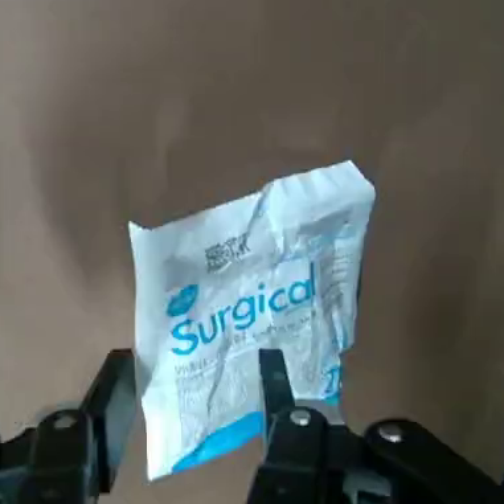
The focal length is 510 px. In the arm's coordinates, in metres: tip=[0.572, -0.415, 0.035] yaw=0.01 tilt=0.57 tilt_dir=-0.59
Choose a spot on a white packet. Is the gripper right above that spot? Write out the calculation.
White packet: at (245, 316)
Going straight down, the gripper lands at: (199, 369)
Gap right in the image ≈ 0.017 m
Gap up in the image ≈ 0.013 m
Image right, in the arm's axes = (cos(yaw), sin(yaw)) = (cos(0.01), sin(0.01)) = (1.000, 0.010)
Image up, in the arm's axes = (-sin(yaw), cos(yaw)) = (-0.010, 1.000)
Move = gap right * image right + gap up * image up = 0.017 * (1.000, 0.010) + 0.013 * (-0.010, 1.000) = (0.017, 0.013) m
New position = tip + move = (0.572, -0.415) + (0.017, 0.013) = (0.589, -0.402) m
Distance to move = sqrt(0.017^2 + 0.013^2) = 0.021 m
Lined up (within 0.02 m)? 0.021 >= 0.02, so no
